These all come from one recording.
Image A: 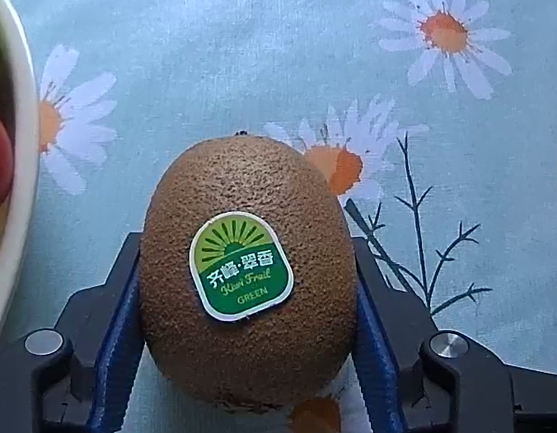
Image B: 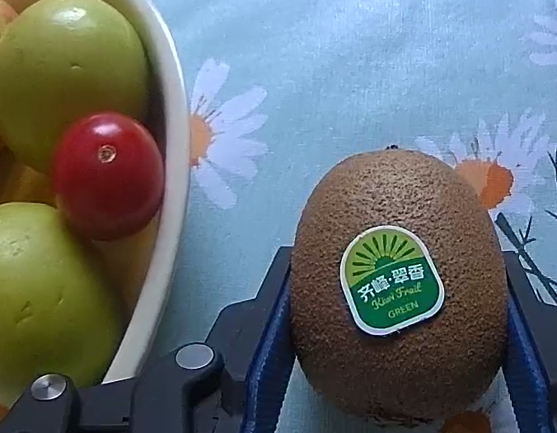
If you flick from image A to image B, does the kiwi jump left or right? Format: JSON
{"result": "right"}
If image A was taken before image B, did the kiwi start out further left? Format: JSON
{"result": "yes"}
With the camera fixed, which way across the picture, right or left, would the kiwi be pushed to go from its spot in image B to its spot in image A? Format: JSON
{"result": "left"}
